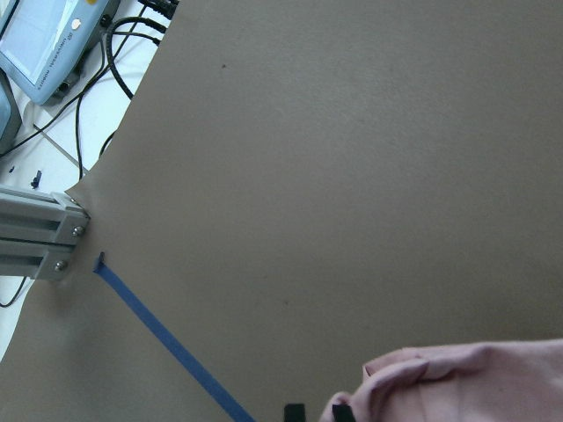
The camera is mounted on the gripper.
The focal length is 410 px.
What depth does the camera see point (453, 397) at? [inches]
7.3
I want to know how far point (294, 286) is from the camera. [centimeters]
24.4
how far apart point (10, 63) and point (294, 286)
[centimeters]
61.9
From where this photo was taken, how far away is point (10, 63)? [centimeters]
61.3
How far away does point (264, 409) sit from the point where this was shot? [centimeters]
24.0
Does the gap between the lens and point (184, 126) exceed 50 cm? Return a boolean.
False
